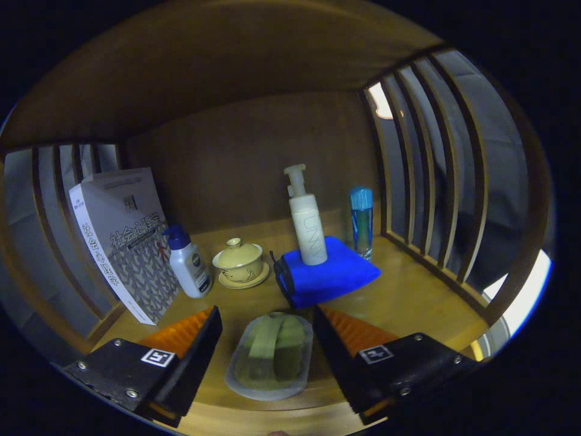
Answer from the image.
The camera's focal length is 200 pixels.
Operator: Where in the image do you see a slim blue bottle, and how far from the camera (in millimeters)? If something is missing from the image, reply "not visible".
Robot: (361,221), 295 millimeters
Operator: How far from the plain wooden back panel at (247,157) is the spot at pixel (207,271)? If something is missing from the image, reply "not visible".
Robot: 240 millimeters.
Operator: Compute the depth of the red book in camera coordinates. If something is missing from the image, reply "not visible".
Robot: not visible
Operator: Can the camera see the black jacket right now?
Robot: No.
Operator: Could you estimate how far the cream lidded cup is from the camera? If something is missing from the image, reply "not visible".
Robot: 273 millimeters.
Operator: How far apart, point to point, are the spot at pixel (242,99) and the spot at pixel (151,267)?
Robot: 365 millimeters.
